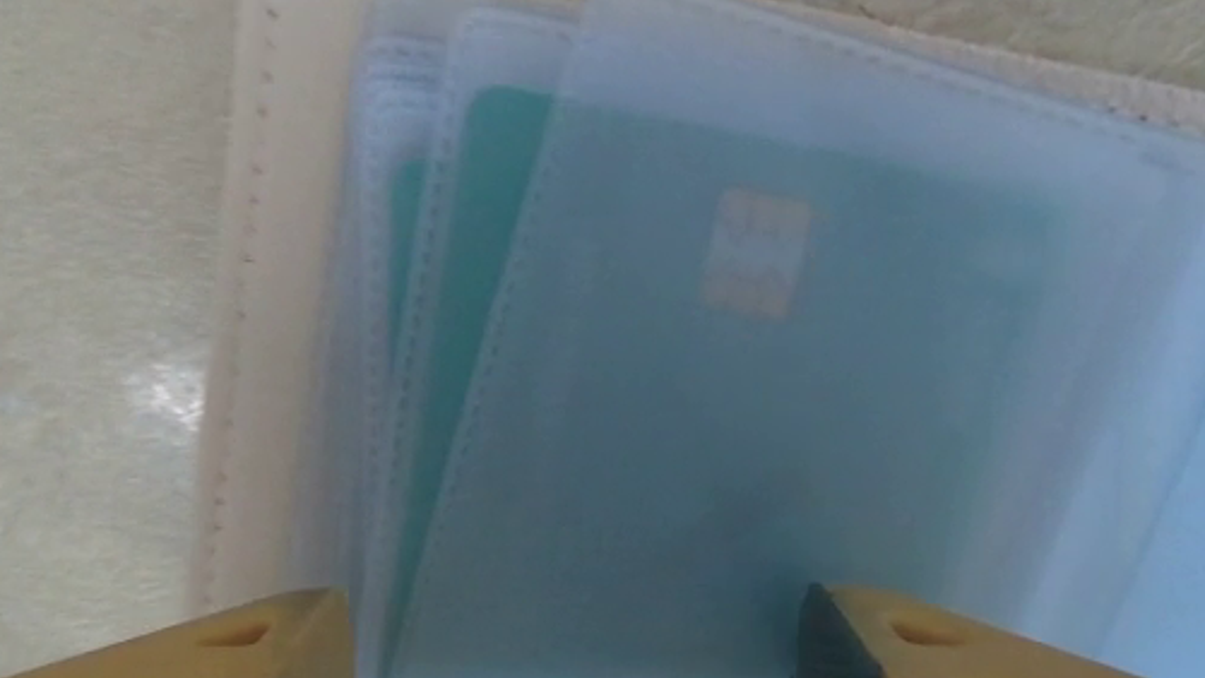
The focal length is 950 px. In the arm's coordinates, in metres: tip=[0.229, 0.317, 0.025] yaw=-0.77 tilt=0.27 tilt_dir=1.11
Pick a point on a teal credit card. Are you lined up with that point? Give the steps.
Teal credit card: pixel (773, 371)
Going straight down, the gripper lands at: (583, 614)
Error right in the image ≈ 0.018 m
Error up in the image ≈ 0.026 m
Image right, in the arm's axes = (cos(yaw), sin(yaw)) = (cos(-0.77), sin(-0.77)) = (0.718, -0.696)
Image up, in the arm's axes = (-sin(yaw), cos(yaw)) = (0.696, 0.718)
Move = error right · image right + error up · image up = 0.018 · (0.718, -0.696) + 0.026 · (0.696, 0.718) = (0.031, 0.006) m
Goal = tip + move = (0.229, 0.317) + (0.031, 0.006) = (0.260, 0.323) m
Distance to move = √(0.031² + 0.006²) = 0.032 m
Lined up (within 0.02 m)? 0.032 ≥ 0.02, so no
